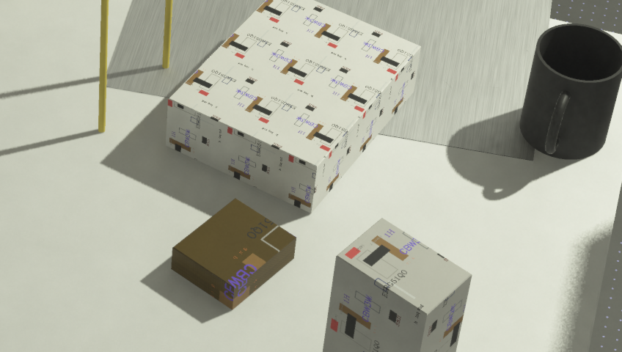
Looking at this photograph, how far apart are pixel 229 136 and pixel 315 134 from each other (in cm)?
8.0

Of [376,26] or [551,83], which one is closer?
[551,83]

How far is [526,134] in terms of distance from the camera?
202.9cm

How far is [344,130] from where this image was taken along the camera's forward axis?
75.87 inches

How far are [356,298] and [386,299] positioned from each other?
3.5 cm

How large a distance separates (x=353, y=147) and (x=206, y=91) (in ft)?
0.497

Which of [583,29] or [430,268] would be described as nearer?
[430,268]

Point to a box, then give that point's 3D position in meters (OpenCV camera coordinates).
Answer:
[293,99], at (-0.017, -0.073, 1.953)

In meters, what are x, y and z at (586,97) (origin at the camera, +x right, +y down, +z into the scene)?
(0.265, -0.076, 1.961)

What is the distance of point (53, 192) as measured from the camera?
192.3 centimetres

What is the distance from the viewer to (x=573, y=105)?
1969 mm

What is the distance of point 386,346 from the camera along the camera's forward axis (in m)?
1.703

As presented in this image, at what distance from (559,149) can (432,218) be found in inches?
6.29

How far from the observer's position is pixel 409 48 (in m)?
2.023

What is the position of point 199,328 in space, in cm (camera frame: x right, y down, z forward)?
(-9.9, 13.6, 181.6)

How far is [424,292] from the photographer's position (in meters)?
1.663

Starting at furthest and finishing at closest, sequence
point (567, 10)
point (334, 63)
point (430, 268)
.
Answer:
point (567, 10) > point (334, 63) > point (430, 268)

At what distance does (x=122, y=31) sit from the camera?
6.881 feet
